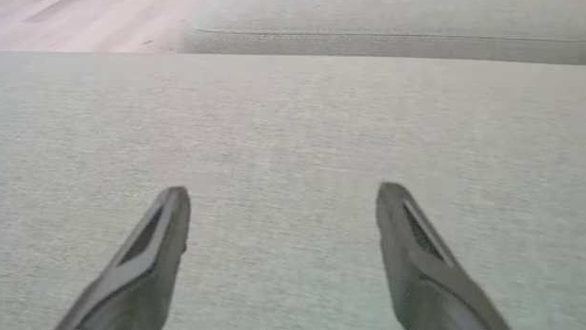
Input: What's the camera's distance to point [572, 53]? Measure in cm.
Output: 50.5 cm
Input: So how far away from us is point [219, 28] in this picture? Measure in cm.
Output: 56.7 cm
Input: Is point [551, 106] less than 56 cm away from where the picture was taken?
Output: yes
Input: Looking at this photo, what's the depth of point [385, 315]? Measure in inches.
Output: 6.8 in
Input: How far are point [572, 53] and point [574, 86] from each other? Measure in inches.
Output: 8.4 in
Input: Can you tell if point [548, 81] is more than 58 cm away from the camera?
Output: no
